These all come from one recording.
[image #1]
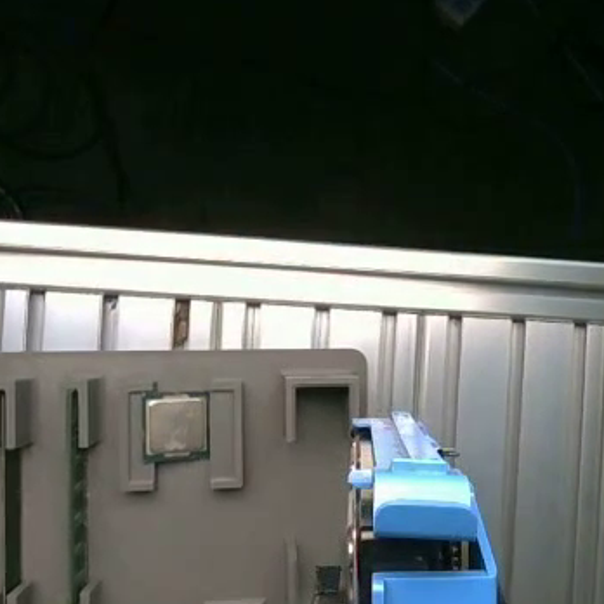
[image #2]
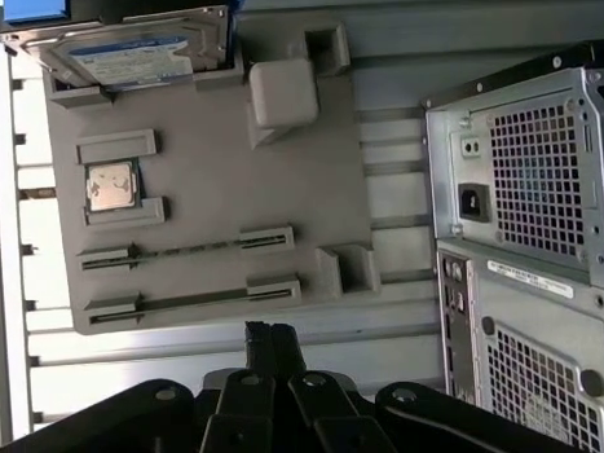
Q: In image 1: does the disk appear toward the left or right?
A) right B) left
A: A
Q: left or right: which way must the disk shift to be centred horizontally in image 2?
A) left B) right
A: B
